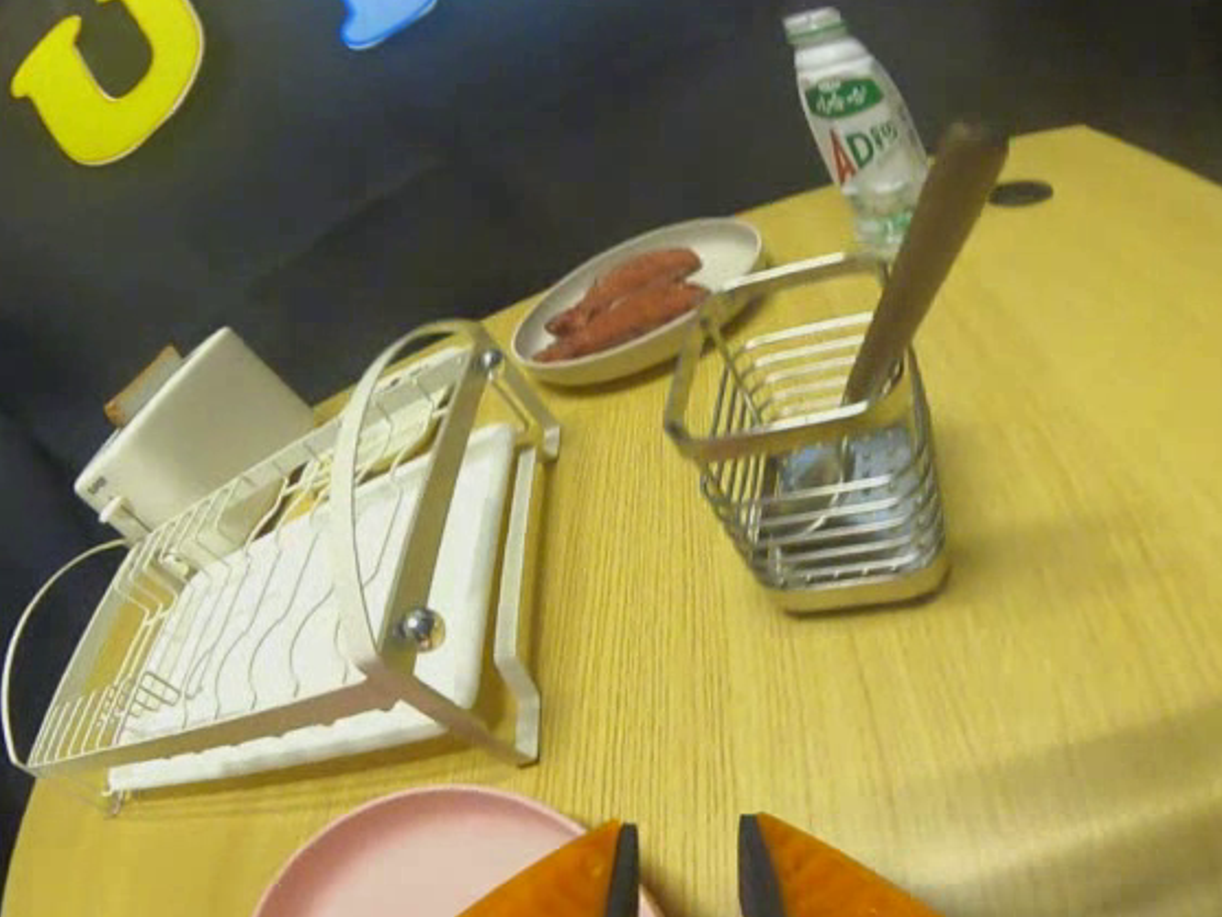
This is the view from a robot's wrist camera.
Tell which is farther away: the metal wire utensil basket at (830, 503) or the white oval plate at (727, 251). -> The more distant is the white oval plate.
